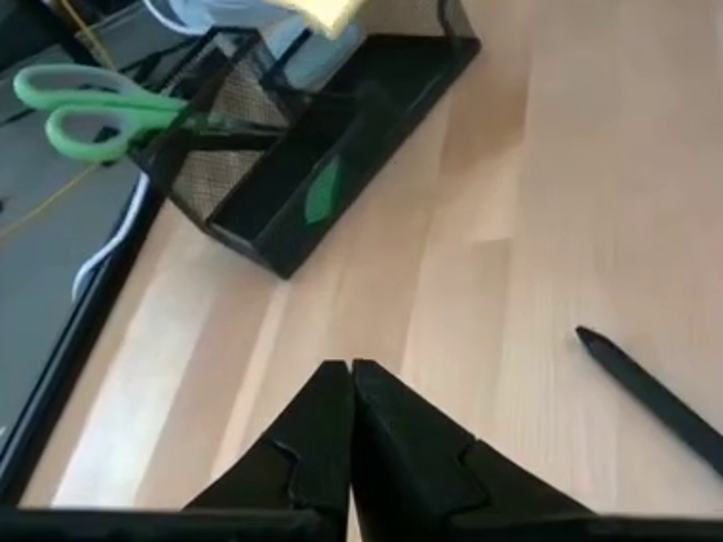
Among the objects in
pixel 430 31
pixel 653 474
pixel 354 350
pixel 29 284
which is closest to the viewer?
pixel 653 474

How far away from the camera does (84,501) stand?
33.4 cm

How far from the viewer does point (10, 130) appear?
3.560 meters

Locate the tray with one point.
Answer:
[307,153]

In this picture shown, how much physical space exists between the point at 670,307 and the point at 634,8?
0.206 m

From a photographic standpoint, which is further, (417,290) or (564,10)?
(564,10)

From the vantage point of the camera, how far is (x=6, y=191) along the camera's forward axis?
3012 mm

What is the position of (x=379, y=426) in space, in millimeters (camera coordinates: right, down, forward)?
(2, 20, 80)

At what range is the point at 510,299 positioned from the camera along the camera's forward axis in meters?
0.293

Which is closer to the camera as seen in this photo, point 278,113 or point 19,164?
point 278,113

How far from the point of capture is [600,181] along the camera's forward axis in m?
0.311

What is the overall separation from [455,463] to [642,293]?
0.734 feet

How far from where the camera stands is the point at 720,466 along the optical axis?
21.3cm

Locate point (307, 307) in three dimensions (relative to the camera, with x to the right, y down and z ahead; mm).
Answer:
(-32, 21, 348)

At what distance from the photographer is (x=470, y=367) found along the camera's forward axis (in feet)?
0.920

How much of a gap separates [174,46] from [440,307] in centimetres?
309.2

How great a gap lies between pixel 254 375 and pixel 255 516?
30.8 centimetres

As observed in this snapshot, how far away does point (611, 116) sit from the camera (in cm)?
33.2
